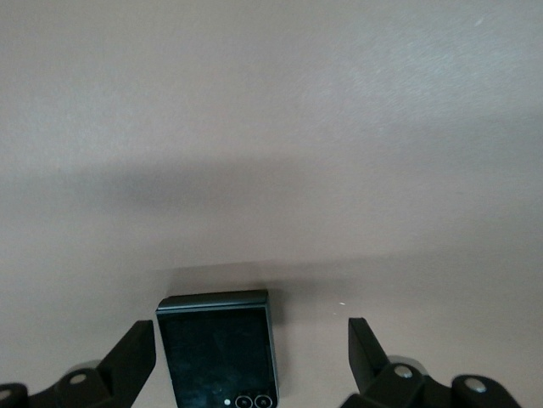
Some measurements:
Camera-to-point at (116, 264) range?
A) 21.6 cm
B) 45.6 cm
A
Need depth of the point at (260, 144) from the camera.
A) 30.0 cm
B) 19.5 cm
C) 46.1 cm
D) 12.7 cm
B
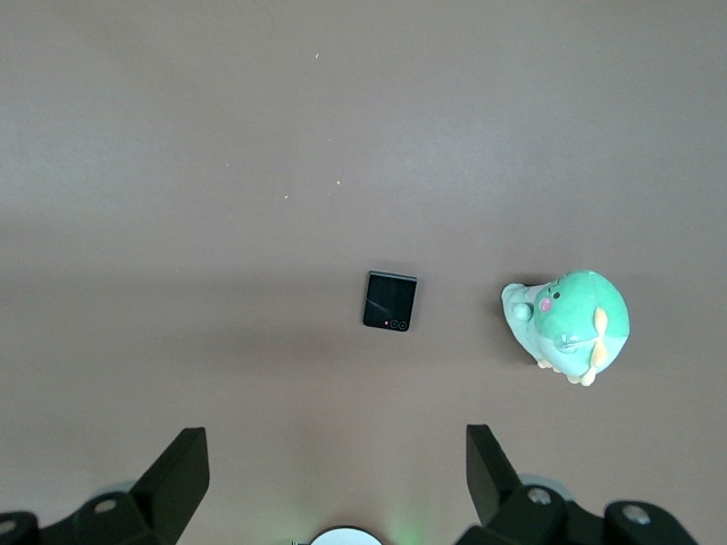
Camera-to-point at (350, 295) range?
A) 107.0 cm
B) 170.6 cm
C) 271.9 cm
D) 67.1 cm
D
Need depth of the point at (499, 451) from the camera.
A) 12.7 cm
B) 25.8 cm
A
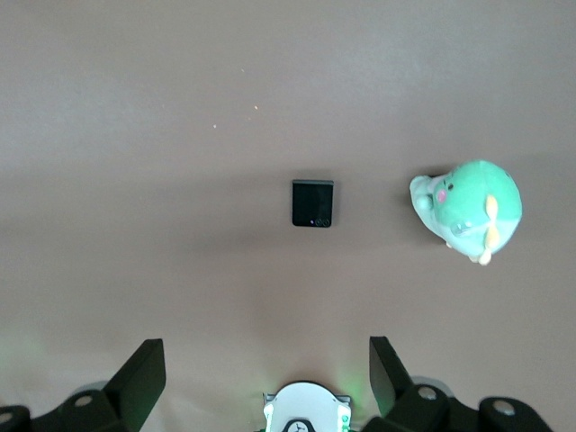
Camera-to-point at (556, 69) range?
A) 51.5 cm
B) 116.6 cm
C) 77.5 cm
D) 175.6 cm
A
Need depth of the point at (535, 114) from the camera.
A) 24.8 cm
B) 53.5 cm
B
